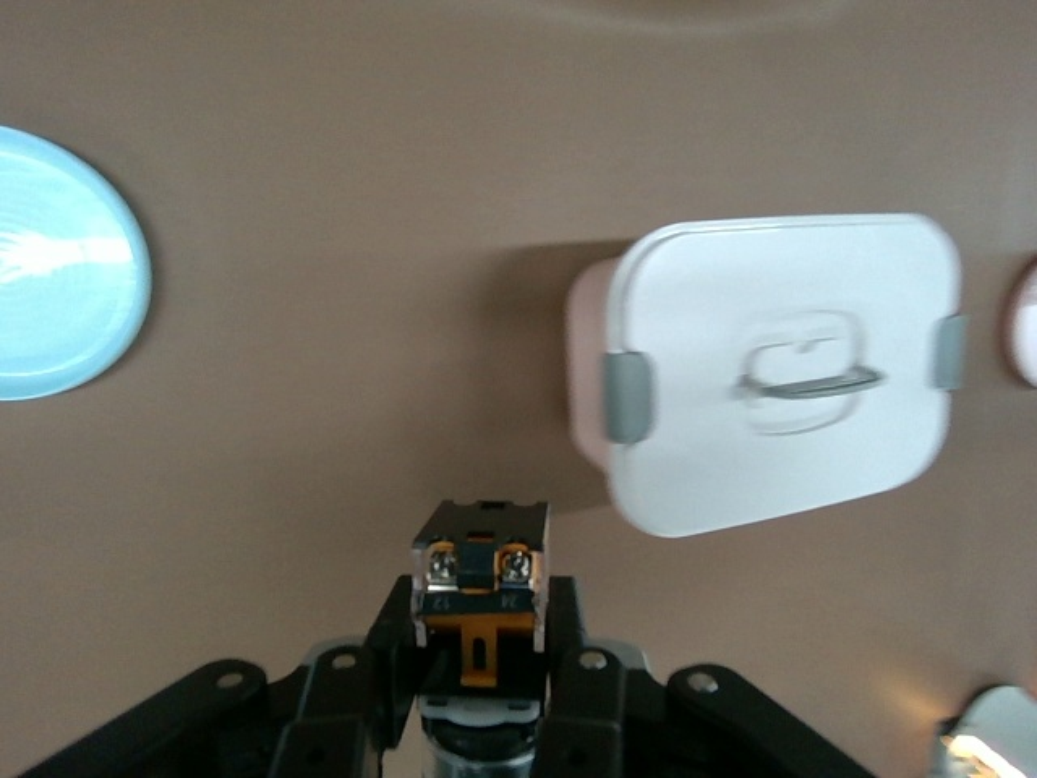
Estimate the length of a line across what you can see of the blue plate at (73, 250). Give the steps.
Physical size ≈ 16.2 cm
Opposite edges: (75, 156), (75, 386)
Size in the image = 386 − 156 = 230 px
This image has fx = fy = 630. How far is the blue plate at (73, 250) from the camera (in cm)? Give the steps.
Distance from the camera = focal length × physical size / size in the image = 630 × 16.2 / 230 = 44.4 cm
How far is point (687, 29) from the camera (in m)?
0.577
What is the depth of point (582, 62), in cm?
55.0
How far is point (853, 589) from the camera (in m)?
0.782
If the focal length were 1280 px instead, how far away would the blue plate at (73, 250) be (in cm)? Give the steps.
Distance from the camera = focal length × physical size / size in the image = 1280 × 16.2 / 230 = 90.2 cm
